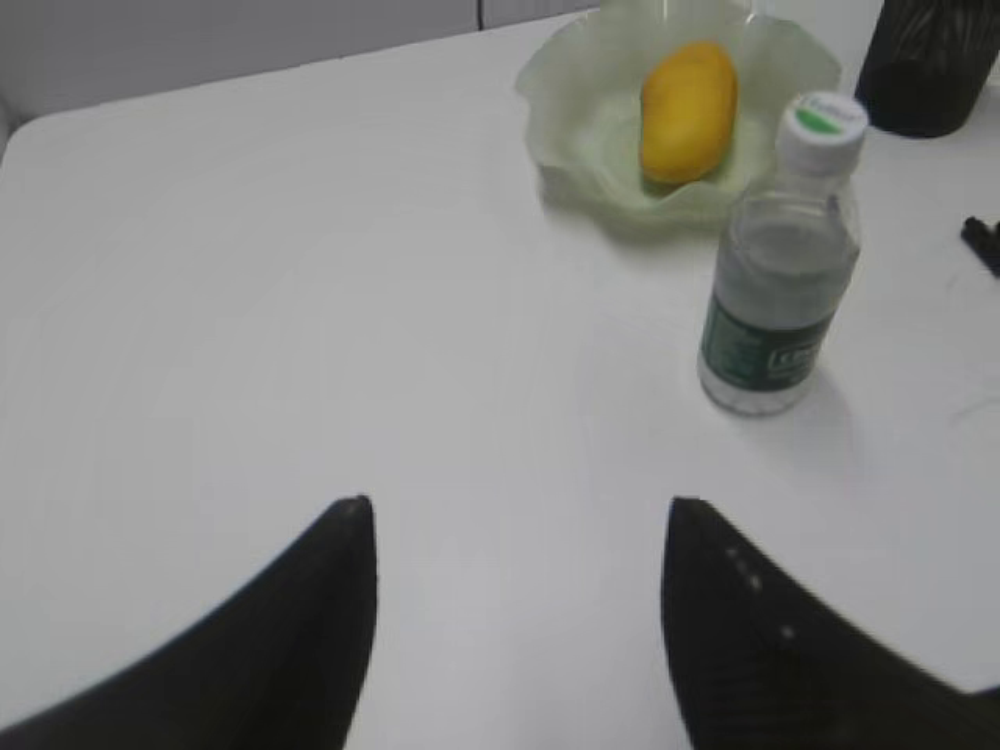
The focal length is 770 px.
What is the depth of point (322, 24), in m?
0.630
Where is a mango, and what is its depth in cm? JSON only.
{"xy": [689, 94], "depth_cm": 49.9}
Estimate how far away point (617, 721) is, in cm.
33.0
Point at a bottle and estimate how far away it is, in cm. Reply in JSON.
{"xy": [786, 258], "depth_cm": 32.5}
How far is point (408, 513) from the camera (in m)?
0.396
